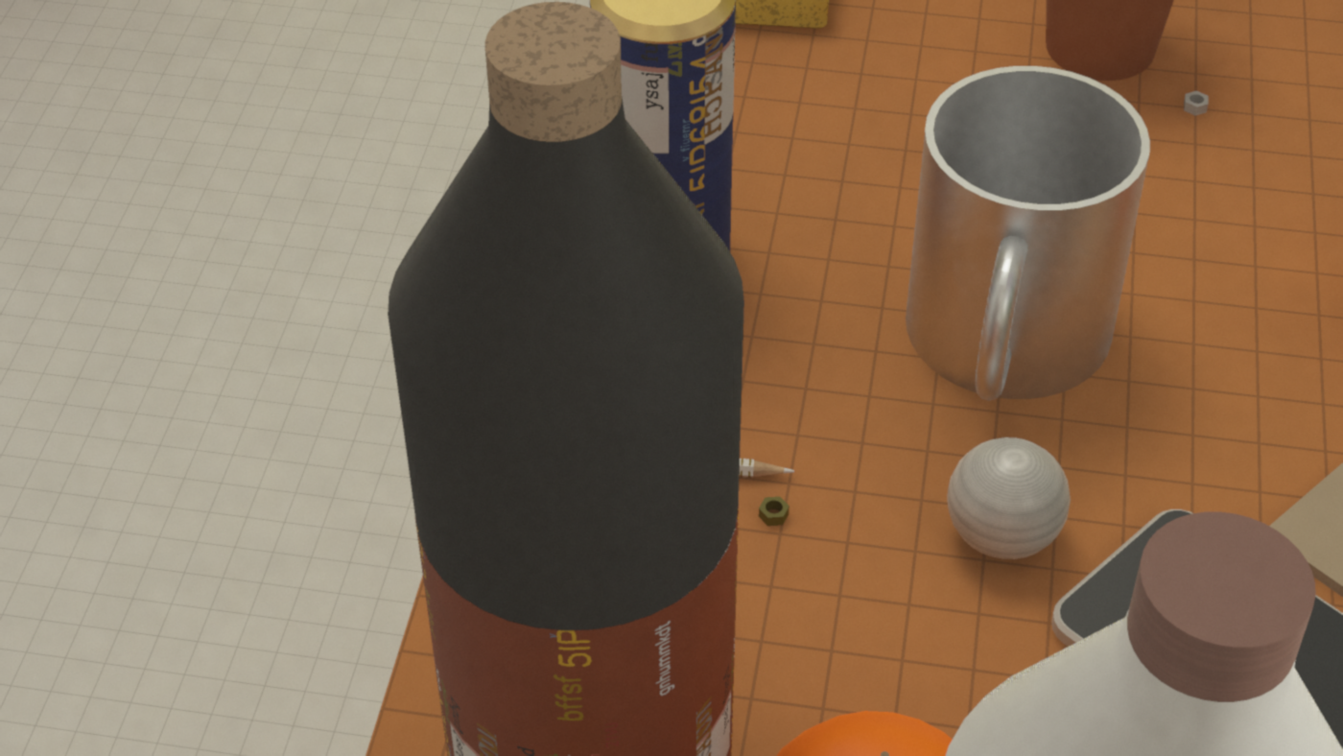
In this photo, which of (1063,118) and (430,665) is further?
(1063,118)

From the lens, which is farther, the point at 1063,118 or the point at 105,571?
the point at 105,571

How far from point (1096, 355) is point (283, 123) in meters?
1.325

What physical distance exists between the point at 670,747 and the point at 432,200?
1.381m

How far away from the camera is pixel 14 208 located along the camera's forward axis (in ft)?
6.412

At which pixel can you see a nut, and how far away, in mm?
[1195, 103], 958 mm

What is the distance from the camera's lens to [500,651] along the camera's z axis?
0.583 m

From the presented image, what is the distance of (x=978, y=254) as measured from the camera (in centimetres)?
79.1

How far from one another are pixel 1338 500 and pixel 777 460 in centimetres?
20.4

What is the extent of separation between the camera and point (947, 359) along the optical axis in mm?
837

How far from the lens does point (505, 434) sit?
1.696ft

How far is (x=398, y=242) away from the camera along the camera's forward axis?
1922 millimetres

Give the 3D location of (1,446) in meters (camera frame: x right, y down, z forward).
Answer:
(-0.536, 0.055, 1.758)

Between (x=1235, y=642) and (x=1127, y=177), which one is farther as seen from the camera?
(x=1127, y=177)

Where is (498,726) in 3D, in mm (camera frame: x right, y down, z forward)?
(-48, 97, 610)

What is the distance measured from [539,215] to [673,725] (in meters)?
0.181

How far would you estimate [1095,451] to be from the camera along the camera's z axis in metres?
0.818

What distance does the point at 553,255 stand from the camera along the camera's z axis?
499 millimetres
